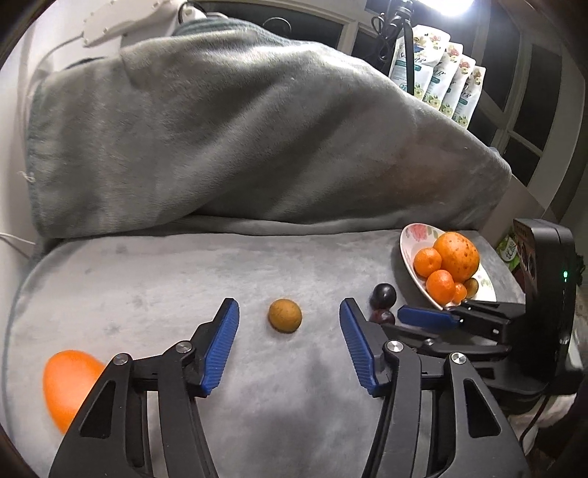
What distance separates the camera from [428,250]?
24.2 cm

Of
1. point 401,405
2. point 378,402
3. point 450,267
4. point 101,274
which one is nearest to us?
point 401,405

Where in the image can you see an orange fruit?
(68,386)

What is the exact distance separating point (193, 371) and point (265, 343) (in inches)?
3.97

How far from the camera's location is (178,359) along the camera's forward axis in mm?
68

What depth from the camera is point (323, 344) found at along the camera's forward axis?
17.2 cm

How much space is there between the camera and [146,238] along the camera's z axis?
20.7 cm

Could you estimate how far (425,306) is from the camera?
22.1 centimetres

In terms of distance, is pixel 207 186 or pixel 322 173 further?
pixel 322 173

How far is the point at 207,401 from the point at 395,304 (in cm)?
19.9

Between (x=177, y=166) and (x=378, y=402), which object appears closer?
(x=378, y=402)

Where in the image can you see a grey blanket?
[257, 147]

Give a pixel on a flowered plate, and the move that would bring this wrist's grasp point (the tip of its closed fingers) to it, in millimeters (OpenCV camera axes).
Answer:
(410, 239), offset (160, -42, 140)

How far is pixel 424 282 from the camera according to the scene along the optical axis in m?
0.238

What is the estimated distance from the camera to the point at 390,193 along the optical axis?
273 millimetres

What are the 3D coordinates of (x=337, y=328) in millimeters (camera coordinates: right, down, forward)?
(42, 73, 185)

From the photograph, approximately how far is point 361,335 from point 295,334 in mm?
97

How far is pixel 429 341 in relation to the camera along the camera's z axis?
0.123 metres

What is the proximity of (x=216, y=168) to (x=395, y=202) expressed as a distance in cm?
24.4

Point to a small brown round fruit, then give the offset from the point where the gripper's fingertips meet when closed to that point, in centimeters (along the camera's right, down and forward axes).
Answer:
(285, 315), offset (-0.3, 1.9, 3.7)

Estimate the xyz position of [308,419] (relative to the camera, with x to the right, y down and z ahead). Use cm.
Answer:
(1.3, 12.3, 12.4)
